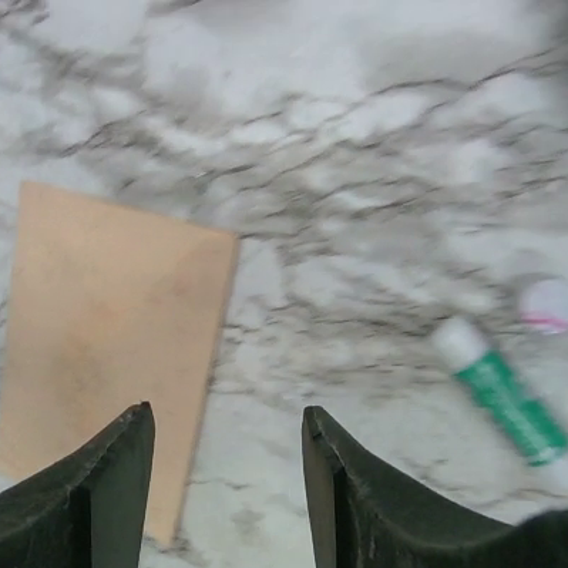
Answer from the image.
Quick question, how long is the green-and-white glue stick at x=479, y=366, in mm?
Roughly 71 mm.
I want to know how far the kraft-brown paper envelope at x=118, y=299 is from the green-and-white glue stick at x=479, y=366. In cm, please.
Looks like 16.1 cm.
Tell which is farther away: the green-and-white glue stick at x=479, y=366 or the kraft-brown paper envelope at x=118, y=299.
The kraft-brown paper envelope is further.
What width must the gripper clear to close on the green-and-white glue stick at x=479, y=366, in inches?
Looks like 0.7 in.
